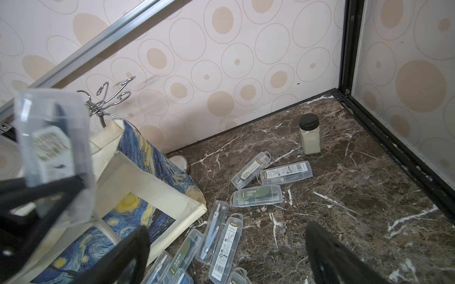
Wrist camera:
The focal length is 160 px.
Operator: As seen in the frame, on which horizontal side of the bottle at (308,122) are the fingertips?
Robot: left
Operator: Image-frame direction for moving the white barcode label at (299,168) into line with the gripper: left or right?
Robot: left
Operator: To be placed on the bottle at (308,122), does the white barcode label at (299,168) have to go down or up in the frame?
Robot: up
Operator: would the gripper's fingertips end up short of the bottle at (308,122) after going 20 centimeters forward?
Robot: yes
